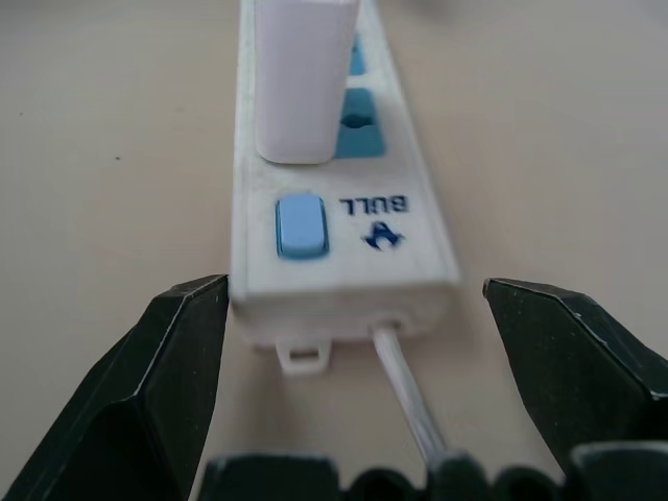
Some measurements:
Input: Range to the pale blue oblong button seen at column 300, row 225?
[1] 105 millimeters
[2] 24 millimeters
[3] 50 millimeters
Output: [1]
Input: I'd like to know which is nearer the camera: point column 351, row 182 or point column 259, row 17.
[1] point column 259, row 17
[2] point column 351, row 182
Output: [1]
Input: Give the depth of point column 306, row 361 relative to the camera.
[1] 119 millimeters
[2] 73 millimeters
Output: [1]
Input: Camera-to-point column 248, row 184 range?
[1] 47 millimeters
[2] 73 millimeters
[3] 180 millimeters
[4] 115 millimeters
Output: [4]
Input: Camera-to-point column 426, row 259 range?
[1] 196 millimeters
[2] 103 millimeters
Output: [2]
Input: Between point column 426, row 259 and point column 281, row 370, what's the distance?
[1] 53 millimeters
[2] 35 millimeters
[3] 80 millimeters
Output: [1]
